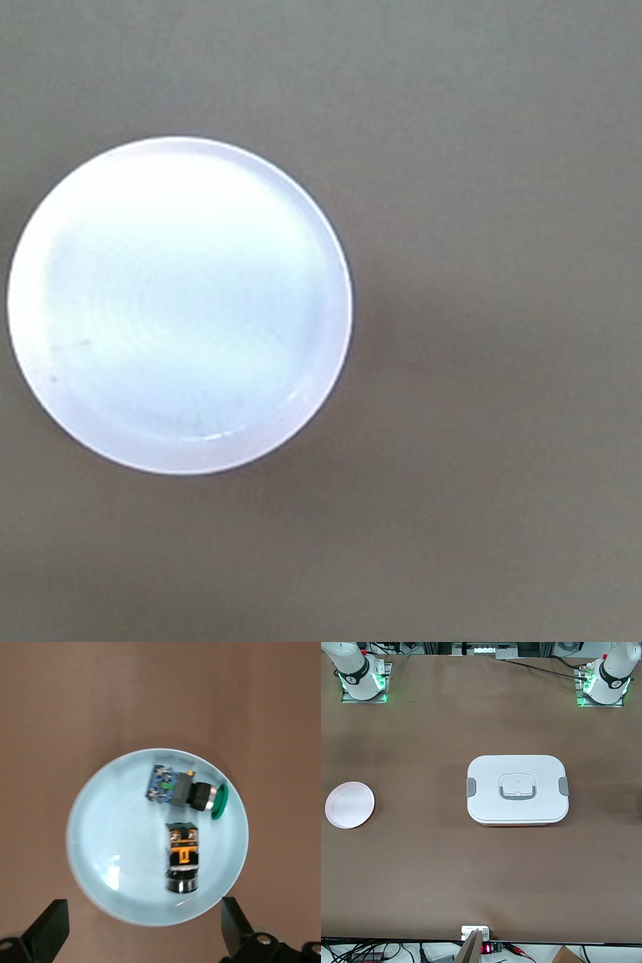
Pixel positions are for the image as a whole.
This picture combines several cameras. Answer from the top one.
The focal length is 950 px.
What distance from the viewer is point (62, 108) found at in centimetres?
49.5

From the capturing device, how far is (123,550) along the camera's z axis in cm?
55.0

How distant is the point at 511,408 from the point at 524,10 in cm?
21.6

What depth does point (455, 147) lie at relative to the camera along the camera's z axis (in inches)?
20.19

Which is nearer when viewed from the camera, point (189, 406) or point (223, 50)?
point (223, 50)

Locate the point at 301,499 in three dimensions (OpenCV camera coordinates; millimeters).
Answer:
(-12, 103, 550)

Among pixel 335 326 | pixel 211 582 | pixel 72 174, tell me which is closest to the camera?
pixel 72 174

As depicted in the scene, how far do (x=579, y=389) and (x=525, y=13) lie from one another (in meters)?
0.208

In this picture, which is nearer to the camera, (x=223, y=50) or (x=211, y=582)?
(x=223, y=50)

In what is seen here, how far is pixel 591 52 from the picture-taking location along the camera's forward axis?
0.507m

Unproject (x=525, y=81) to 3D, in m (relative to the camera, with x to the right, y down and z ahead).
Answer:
(0.107, -0.126, 0.508)

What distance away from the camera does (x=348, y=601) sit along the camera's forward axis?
566 mm

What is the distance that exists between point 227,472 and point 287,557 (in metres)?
0.063

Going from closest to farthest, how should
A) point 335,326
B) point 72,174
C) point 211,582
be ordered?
1. point 72,174
2. point 335,326
3. point 211,582

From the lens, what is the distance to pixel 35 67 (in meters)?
0.489

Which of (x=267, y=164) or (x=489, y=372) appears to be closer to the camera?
(x=267, y=164)

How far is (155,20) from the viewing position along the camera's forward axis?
0.489 meters

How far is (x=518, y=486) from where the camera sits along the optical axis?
1.827 ft

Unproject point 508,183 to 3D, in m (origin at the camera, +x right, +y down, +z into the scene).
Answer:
(0.100, -0.074, 0.519)

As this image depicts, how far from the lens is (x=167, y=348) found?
523 millimetres

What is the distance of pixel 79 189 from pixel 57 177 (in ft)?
0.060

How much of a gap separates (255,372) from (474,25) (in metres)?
0.219

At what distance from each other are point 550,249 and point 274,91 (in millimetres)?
173
